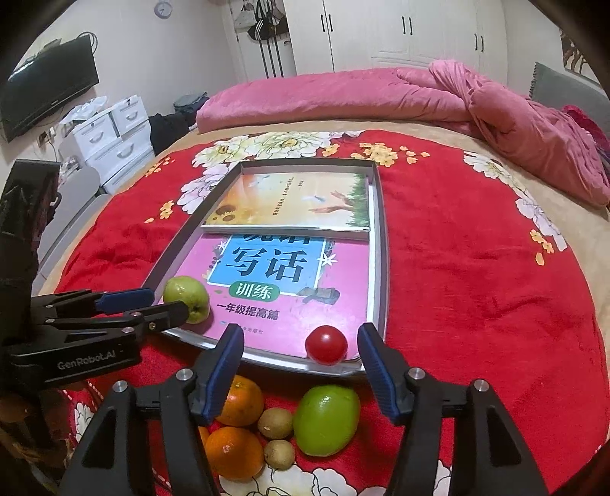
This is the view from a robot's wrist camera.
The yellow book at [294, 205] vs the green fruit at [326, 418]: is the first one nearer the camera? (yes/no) no
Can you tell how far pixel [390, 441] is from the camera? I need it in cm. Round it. 12
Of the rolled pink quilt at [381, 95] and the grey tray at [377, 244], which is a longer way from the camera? rolled pink quilt
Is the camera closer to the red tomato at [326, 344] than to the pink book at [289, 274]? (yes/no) yes
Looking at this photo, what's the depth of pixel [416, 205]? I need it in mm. 268
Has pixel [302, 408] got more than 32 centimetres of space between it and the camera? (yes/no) no
